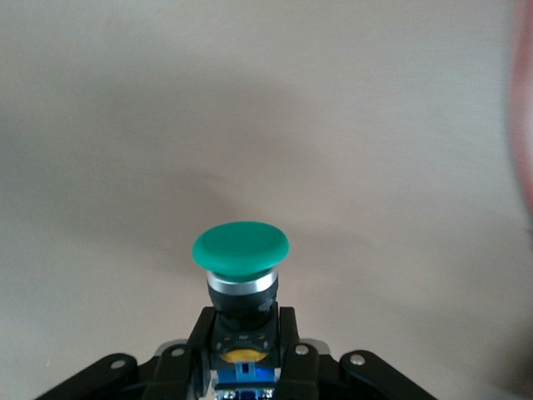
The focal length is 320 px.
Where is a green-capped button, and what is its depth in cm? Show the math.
Pixel: (236, 250)
Edges: (195, 260), (285, 237)
Span in the image = √((285 − 195)² + (260 − 237)²) = 93 px
Real span ≈ 3.8 cm
Distance from the camera = focal length × real span ÷ span in the image = 320 × 3.8 ÷ 93 = 13.1 cm
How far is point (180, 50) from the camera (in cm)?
18.7
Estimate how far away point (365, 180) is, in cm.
19.8
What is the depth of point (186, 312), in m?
0.249
